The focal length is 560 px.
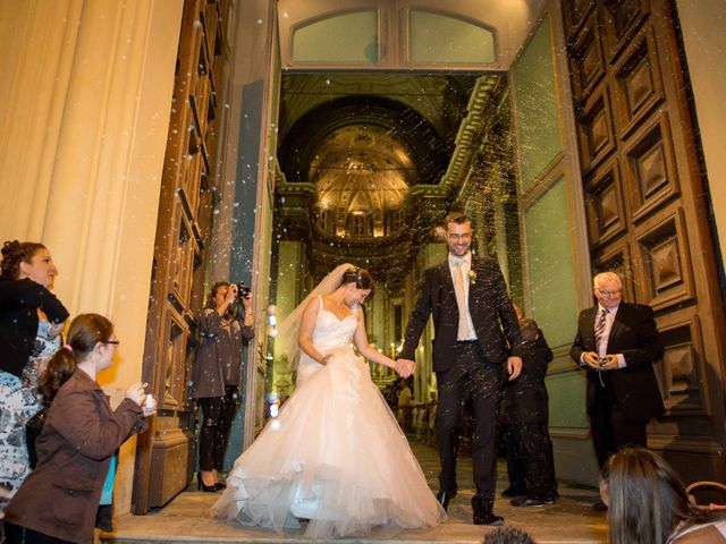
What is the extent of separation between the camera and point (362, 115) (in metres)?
16.0

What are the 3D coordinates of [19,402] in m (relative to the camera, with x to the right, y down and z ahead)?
(-1.39, 0.53, 2.27)

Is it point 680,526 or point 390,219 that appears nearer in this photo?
point 680,526

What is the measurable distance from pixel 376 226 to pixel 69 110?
21.9 m

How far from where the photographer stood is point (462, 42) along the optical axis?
6320 millimetres

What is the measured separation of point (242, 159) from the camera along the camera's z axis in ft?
17.8

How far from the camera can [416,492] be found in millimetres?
2949

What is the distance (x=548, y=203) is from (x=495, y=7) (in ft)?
8.11

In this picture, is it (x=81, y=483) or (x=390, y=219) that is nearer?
(x=81, y=483)

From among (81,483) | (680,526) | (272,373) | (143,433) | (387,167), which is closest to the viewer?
(680,526)

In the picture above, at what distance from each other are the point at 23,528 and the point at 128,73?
221 centimetres

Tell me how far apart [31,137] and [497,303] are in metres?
2.67

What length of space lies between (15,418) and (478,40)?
5.88 meters

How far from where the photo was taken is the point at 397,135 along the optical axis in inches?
660

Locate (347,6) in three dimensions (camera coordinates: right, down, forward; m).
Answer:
(-0.17, -2.99, 6.30)

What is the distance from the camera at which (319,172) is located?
20.7 meters

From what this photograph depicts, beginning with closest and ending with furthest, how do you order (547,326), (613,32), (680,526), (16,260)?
1. (680,526)
2. (16,260)
3. (613,32)
4. (547,326)

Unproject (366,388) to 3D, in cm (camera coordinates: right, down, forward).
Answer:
(2, 67, 324)

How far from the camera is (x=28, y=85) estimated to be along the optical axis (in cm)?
281

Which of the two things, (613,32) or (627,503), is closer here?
(627,503)

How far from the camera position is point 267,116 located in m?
5.21

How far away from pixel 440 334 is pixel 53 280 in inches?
81.9

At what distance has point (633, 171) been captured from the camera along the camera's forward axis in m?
4.14
